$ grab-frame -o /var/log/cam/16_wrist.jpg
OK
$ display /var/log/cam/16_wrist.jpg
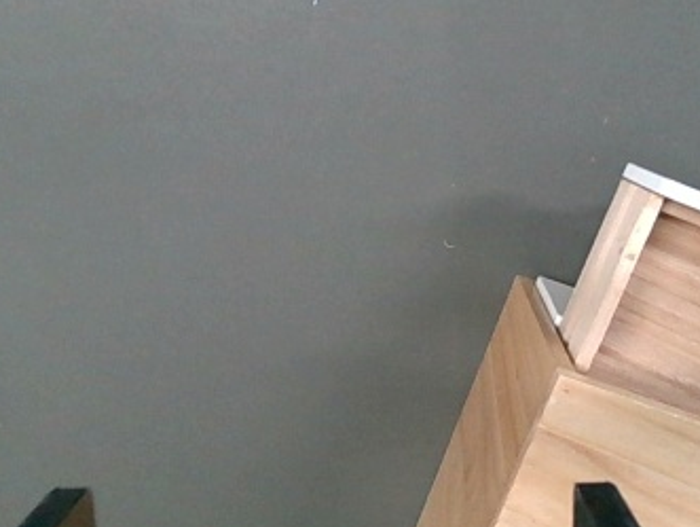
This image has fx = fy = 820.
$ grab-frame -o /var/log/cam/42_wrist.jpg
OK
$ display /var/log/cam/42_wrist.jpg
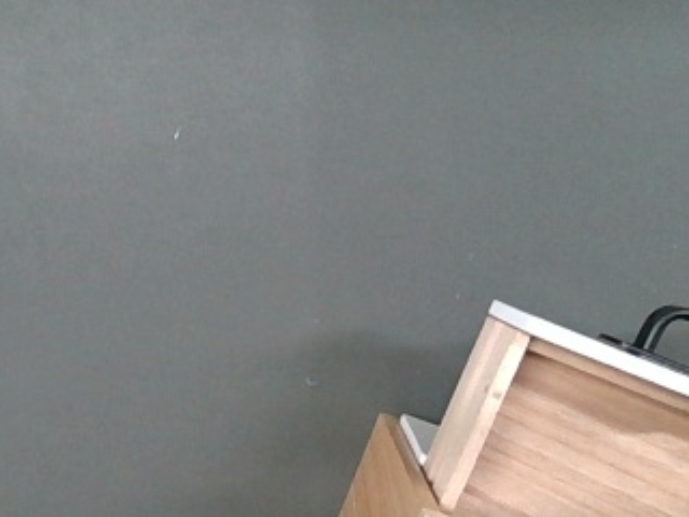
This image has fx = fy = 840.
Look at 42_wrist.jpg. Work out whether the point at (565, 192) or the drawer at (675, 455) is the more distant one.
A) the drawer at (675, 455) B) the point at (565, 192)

B) the point at (565, 192)

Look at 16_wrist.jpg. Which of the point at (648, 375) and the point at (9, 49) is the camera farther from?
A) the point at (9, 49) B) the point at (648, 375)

A) the point at (9, 49)

